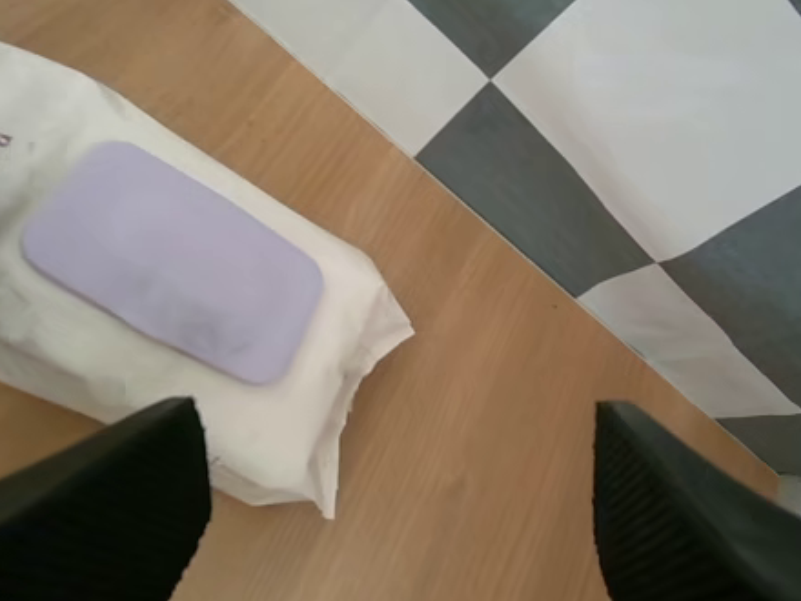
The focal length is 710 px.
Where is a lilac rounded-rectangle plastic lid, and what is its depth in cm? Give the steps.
Location: (130, 234)
Endpoints: (55, 190), (303, 335)
Size in the image = √((303 - 55)² + (335 - 190)²) = 287 px
True size ≈ 11.0 cm
Depth = focal length · true size / size in the image = 710 · 11.0 / 287 = 27.2 cm
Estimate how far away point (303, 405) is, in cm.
29.8
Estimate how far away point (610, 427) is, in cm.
10.8
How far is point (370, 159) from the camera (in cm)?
45.2
